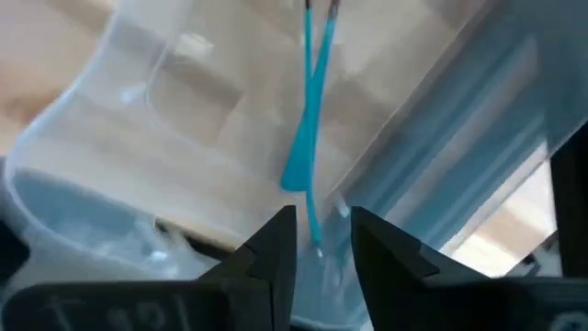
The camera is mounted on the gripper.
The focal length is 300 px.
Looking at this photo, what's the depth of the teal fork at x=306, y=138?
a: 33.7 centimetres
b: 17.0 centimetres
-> b
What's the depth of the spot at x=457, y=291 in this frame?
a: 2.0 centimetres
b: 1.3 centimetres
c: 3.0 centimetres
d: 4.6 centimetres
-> d
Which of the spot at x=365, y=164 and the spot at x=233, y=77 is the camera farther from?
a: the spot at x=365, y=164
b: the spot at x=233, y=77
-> a
